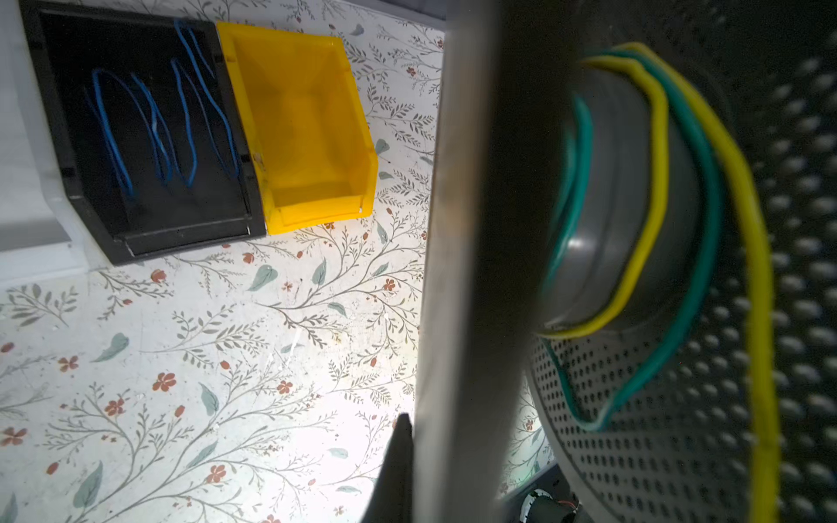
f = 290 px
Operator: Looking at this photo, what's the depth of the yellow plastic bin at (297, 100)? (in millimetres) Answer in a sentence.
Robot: In camera coordinates, the yellow plastic bin at (297, 100) has a depth of 368 millimetres.
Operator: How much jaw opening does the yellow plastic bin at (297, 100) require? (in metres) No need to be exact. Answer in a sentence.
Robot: A grasp on the yellow plastic bin at (297, 100) requires a jaw opening of about 0.12 metres.
